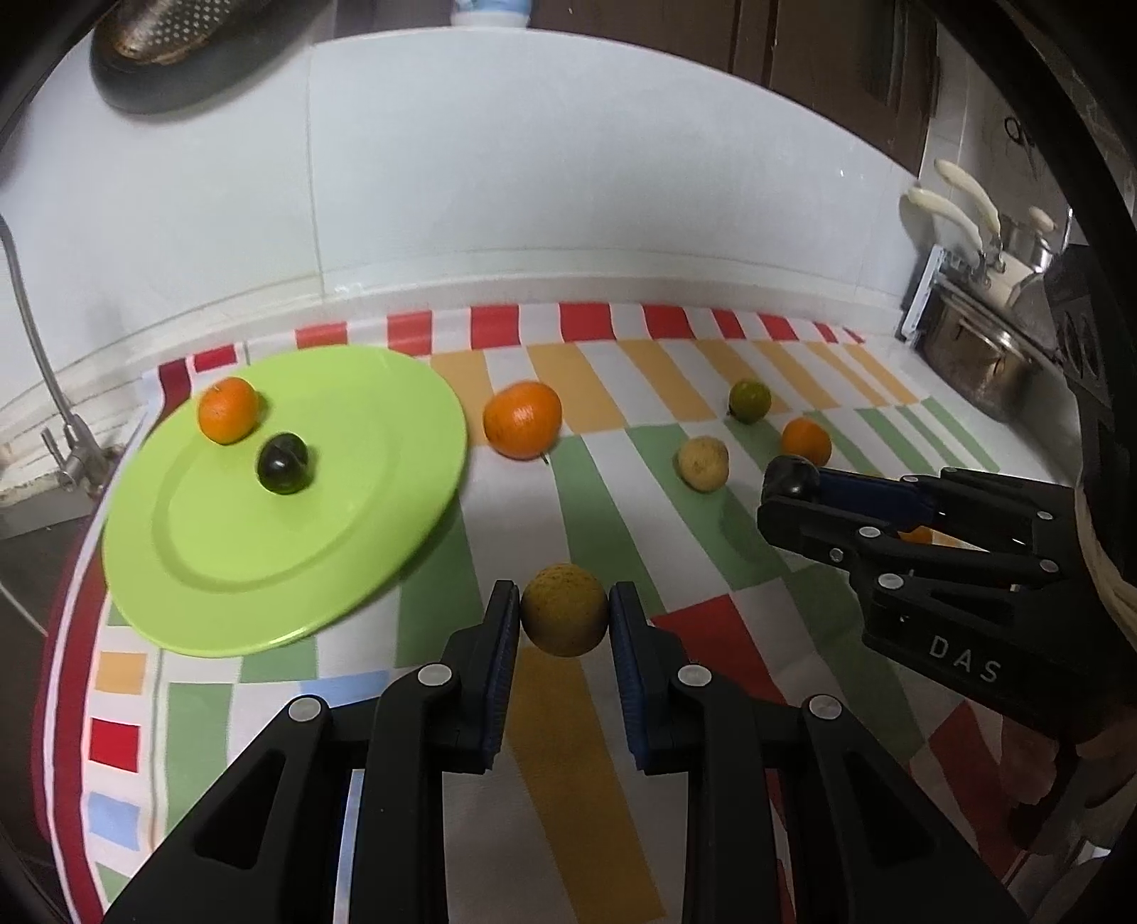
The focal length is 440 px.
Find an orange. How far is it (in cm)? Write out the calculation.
Pixel: (523, 415)
Edge pixels: (483, 420), (561, 420)
Apparent span = 561 − 483 = 78 px
True span ≈ 3.8 cm
Depth = focal length × true span / apparent span = 440 × 3.8 / 78 = 21.4 cm
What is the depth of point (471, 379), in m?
0.273
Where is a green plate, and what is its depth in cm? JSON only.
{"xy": [219, 566], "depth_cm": 15.1}
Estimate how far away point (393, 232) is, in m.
0.262
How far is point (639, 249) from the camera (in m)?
0.330
